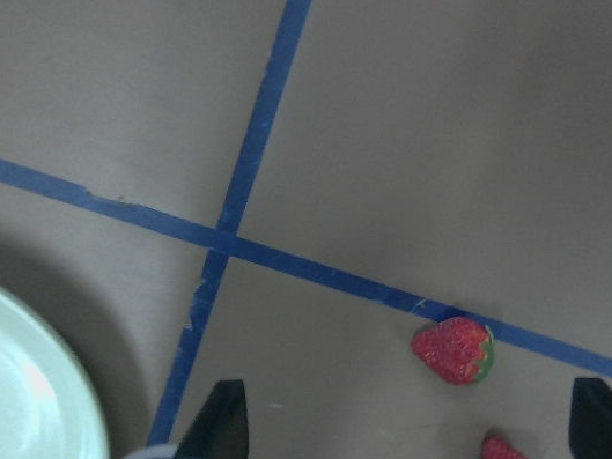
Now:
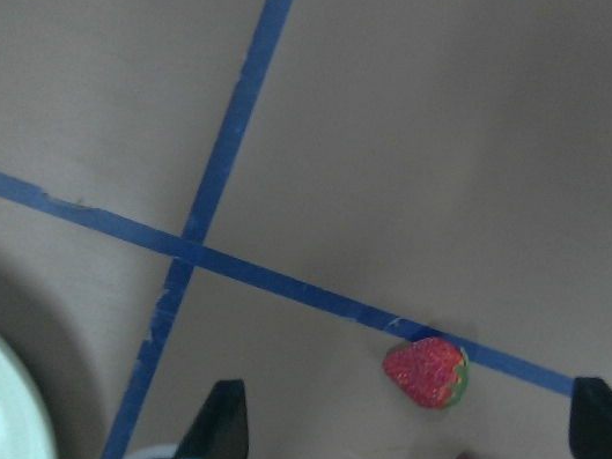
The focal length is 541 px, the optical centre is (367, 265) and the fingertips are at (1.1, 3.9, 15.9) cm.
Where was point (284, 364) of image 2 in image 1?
[316, 348]
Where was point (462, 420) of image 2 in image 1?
[489, 396]
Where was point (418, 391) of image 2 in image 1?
[445, 368]
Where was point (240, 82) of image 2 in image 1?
[265, 79]
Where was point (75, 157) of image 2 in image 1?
[115, 157]
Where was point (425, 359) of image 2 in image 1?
[451, 338]
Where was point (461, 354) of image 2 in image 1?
[486, 332]
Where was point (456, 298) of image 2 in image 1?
[479, 279]
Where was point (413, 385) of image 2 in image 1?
[441, 363]
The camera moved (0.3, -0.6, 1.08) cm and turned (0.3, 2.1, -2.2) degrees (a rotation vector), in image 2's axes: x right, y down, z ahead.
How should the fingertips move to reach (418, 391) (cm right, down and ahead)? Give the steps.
Same point in image 1: (445, 368)
Lens distortion: small
Corrected for the turn = (445, 368) rotated by (-0.3, -2.1, 2.2) degrees = (421, 373)
Parallax in y = 373 - 391 = -18 px
Pixels from centre = 373 - 265 = 108 px
Depth = (focal length * move down - pixels from centre * move ahead) / parallax = (541 * (-0.6) - 108 * 1.08) / (-18) = (-324.6 - 116.64) / (-18) = -441.24 / (-18) = 24.5 cm
Right of the camera = (x - centre x) * depth / focal length = (418 - 367) * 24.5 / 541 = 2.3 cm
Down from the camera = (y - centre y) * depth / focal length = (391 - 265) * 24.5 / 541 = 5.7 cm
Offset = (right, down, depth) - fingertips = (2.3, 5.7, 24.5) - (1.1, 3.9, 15.9) = (1.2, 1.8, 8.6) cm
Would the fingertips close on that exact spot? no
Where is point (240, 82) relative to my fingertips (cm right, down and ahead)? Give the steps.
Same point in image 1: (265, 79)
Lens distortion: small, but the point shifts too little to triangulate reliably
Depth by eye ~ 22.0 cm
Right of the camera = (x - centre x) * depth / focal length = (240 - 367) * 22.0 / 541 = -5.2 cm
Down from the camera = (y - centre y) * depth / focal length = (82 - 265) * 22.0 / 541 = -7.4 cm
Offset = (right, down, depth) - fingertips = (-5.2, -7.4, 22.0) - (1.1, 3.9, 15.9) = (-6.3, -11.3, 6.1) cm
Would the fingertips close on that exact spot? no
